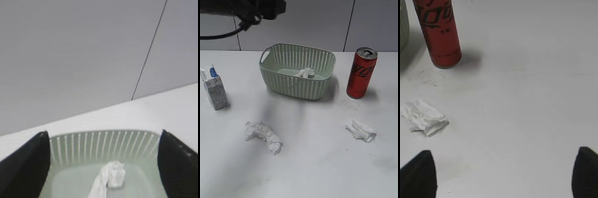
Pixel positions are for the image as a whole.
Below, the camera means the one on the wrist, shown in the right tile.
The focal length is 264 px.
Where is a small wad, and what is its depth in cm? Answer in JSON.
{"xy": [422, 117], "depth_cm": 37.9}
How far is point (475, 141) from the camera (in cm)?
36.4
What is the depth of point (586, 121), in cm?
37.9
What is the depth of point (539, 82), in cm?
43.0
